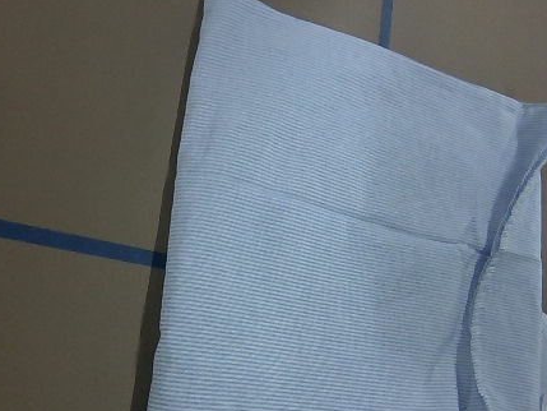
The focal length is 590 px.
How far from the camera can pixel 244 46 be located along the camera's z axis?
412 mm

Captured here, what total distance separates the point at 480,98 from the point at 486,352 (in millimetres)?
205

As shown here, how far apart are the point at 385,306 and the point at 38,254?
0.777 feet

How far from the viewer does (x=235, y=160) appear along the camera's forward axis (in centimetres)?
39.0

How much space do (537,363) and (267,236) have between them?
0.24 meters

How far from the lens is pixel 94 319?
0.34m

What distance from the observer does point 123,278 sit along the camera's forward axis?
13.67 inches

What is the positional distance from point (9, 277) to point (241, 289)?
0.457 ft

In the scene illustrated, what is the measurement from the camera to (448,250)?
0.46 m

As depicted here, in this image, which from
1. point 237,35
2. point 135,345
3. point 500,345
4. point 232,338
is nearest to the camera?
point 135,345

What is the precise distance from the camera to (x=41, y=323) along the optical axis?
321mm

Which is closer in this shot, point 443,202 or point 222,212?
point 222,212

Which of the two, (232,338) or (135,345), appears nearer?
(135,345)

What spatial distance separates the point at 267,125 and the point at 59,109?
13.7cm

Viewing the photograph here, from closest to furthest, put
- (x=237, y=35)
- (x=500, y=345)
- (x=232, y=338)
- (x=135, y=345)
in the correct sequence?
(x=135, y=345), (x=232, y=338), (x=237, y=35), (x=500, y=345)

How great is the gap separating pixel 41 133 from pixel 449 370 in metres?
0.33

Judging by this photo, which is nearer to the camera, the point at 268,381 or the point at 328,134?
the point at 268,381

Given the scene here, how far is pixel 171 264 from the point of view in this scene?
35.7cm

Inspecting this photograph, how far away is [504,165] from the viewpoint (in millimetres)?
501

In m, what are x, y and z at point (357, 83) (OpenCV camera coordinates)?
(0.062, -0.091, 0.451)

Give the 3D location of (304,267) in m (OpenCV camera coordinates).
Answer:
(0.021, 0.042, 0.402)

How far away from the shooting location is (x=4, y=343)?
31.0cm

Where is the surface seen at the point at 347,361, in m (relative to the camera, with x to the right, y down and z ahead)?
(0.050, 0.106, 0.403)
